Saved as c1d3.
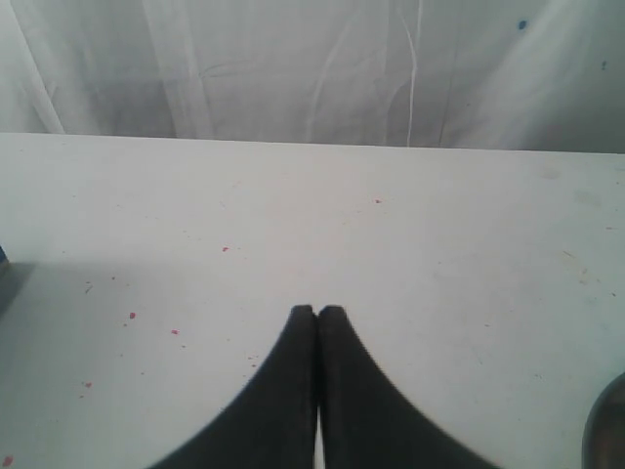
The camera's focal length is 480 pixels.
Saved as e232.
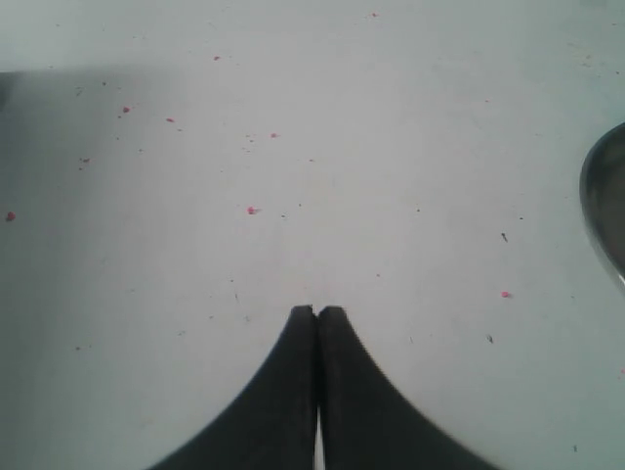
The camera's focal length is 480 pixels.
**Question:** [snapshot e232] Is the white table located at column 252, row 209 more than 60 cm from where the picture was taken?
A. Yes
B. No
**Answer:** B

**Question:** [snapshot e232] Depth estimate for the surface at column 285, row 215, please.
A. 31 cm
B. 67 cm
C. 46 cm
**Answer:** A

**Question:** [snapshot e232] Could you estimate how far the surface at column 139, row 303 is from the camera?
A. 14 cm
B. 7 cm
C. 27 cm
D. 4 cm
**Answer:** C

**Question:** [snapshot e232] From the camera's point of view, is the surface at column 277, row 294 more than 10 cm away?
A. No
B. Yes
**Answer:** B

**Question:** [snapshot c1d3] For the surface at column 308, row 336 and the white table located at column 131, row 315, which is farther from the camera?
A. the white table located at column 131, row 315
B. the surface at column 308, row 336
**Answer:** A

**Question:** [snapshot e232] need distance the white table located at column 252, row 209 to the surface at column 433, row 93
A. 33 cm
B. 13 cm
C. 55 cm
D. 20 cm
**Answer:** D

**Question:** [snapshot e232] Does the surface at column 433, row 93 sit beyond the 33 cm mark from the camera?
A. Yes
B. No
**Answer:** A

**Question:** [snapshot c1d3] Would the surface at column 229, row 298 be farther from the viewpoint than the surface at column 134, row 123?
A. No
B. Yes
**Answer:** A

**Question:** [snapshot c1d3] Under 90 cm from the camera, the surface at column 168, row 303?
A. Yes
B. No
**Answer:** A

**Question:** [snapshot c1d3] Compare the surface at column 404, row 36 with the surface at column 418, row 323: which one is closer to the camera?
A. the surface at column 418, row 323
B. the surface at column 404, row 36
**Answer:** A

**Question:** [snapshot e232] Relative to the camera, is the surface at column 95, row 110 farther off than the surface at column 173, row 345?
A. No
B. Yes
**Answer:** B

